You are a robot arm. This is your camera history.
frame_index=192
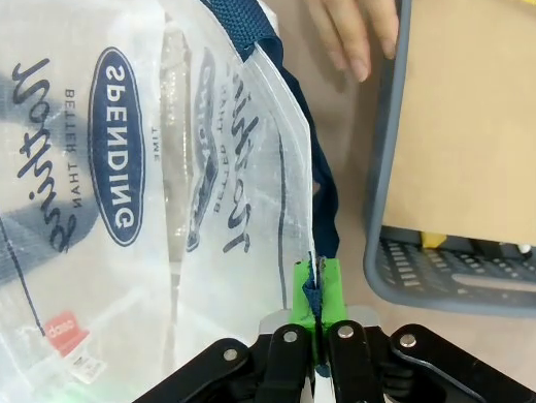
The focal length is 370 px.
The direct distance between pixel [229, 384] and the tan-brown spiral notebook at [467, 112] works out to 277 mm.
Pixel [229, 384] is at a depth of 87 mm.
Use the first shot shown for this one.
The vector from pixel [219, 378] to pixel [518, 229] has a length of 292 mm.
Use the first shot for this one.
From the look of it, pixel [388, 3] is 192 mm from the camera.
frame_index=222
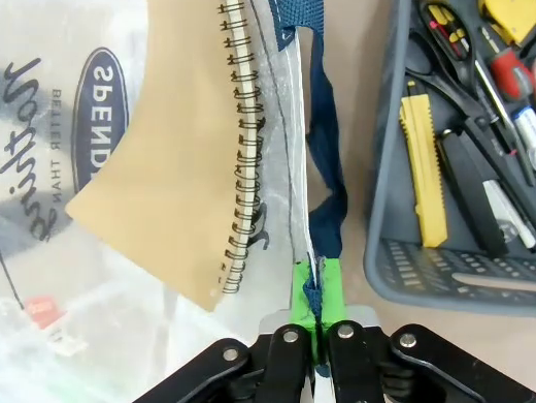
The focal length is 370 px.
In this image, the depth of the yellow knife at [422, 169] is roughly 319 mm.
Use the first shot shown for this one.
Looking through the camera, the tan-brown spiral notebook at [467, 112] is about 268 mm away.
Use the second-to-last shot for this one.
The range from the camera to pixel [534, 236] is 266 mm.
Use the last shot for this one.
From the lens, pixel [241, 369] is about 96 mm away.
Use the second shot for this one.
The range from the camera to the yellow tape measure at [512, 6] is 280 mm.
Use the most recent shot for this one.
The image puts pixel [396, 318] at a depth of 350 mm.
